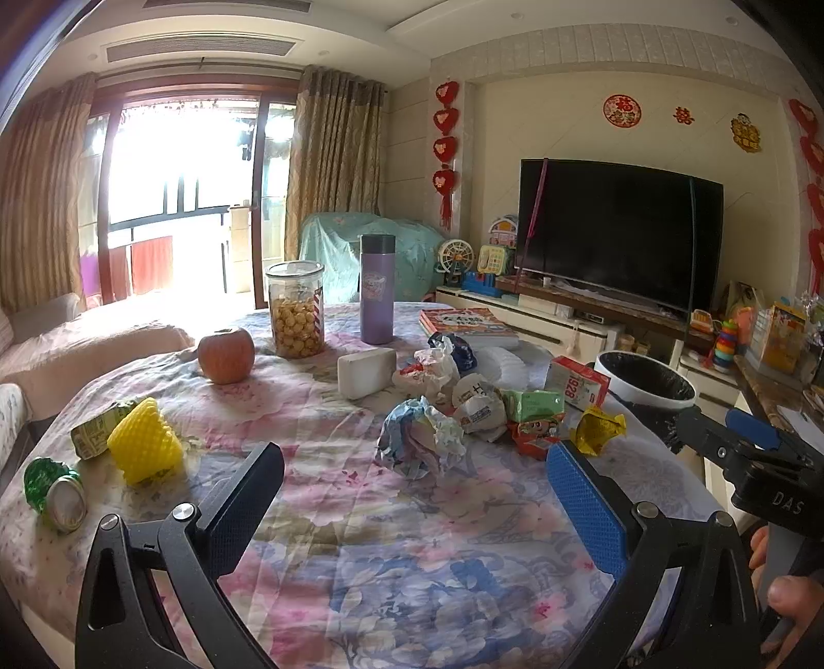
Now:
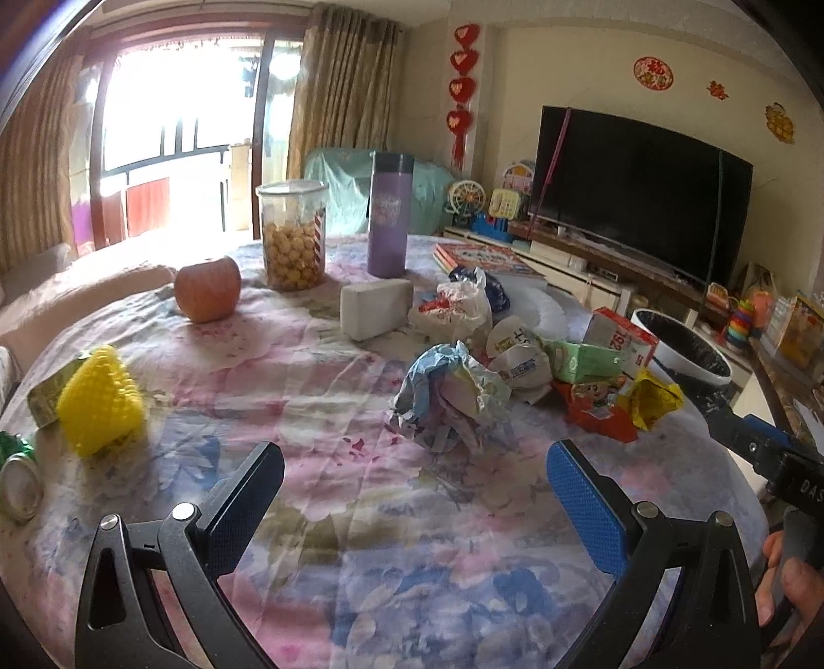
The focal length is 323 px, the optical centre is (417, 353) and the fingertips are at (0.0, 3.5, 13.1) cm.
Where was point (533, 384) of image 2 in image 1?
[491, 426]
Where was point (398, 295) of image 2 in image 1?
[384, 361]
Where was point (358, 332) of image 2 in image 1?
[352, 392]
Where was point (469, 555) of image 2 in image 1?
[433, 548]
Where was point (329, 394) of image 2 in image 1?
[331, 440]
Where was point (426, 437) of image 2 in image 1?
[403, 468]
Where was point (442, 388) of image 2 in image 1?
[410, 431]
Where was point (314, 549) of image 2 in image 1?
[319, 544]
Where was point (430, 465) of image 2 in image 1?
[406, 489]
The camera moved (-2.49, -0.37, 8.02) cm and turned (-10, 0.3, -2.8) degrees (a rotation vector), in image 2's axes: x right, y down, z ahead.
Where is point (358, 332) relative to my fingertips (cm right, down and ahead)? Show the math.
In image 1: (352, 392)
Lens distortion: small
With the camera's turn undone = (352, 392) rotated by (10, -0.3, 2.8) degrees = (350, 332)
Disparity in x = 350 - 358 = -8 px, too small to triangulate
Depth ≈ 30.2 cm
Right of the camera = (x - centre x) · depth / focal length = (358 - 417) · 30.2 / 323 = -5.5 cm
Down from the camera = (y - centre y) · depth / focal length = (332 - 353) · 30.2 / 323 = -2.0 cm
From the fingertips = (right, down, depth) - fingertips = (-5.5, -2.0, 30.2) - (0.0, 3.5, 13.1) = (-5.5, -5.5, 17.1) cm
Between the fingers? no
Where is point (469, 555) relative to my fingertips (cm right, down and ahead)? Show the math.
In image 1: (433, 548)
Lens distortion: large, but it mostly cancels out here
With the camera's turn undone = (433, 548) rotated by (10, -0.3, 2.8) degrees = (423, 478)
Disparity in y = 478 - 555 = -77 px
Pixels from centre = 478 - 353 = 125 px
Depth = (focal length · move down - pixels from centre · move ahead) / disparity = (323 · (-0.37) - 125 · 8.02) / (-77) = (-119.51 - 1002.5) / (-77) = -1122.01 / (-77) = 14.6 cm
Right of the camera ≈ 2.8 cm
Down from the camera ≈ 10.8 cm
From the fingertips = (right, down, depth) - fingertips = (2.8, 10.8, 14.6) - (0.0, 3.5, 13.1) = (2.8, 7.3, 1.5) cm
Between the fingers? no
